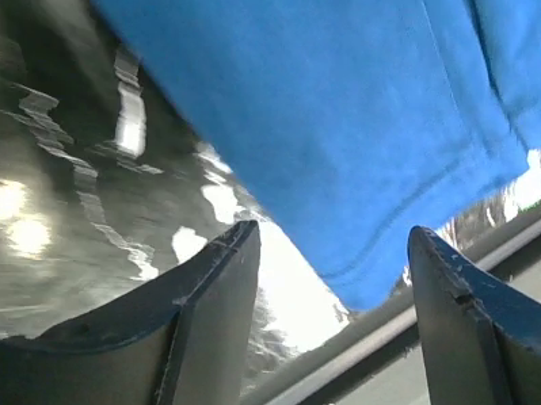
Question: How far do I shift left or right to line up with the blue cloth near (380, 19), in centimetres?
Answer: 1.4 centimetres right.

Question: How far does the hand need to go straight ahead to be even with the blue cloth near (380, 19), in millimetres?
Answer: 59 millimetres.

